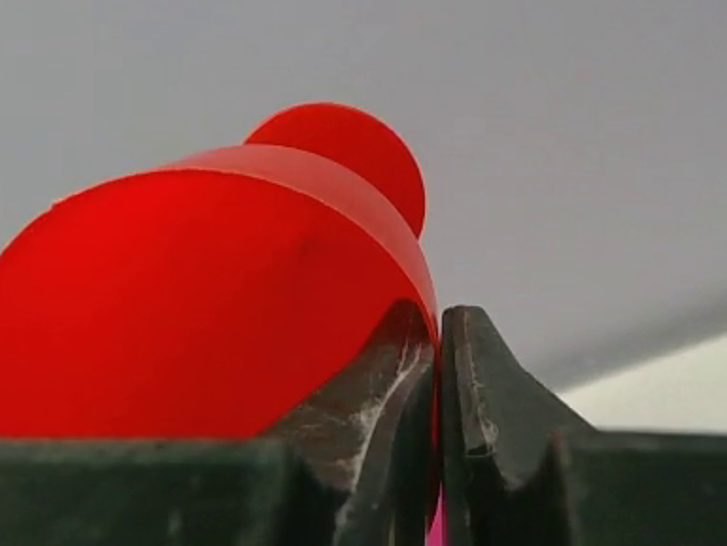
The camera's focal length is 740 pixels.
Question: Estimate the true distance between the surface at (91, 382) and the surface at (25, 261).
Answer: approx 2.6 cm

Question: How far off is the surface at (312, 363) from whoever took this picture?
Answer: Looks like 15.1 cm.

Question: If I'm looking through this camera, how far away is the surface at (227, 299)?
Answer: Maybe 14.8 cm.

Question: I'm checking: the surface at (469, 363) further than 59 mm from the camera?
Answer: yes

